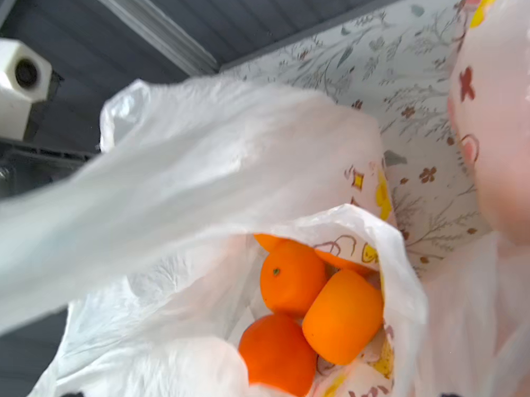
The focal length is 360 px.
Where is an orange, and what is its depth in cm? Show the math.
Position in the image: (280, 358)
Opposite edges: (240, 341), (316, 363)
Size in the image = sqrt((316 - 240)^2 + (363 - 341)^2) = 79 px
Real size ≈ 7.1 cm
Distance = focal length * real size / size in the image = 360 * 7.1 / 79 = 32.4 cm
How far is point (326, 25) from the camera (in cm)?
55.5
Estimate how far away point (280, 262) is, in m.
0.37
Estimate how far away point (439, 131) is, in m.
0.35
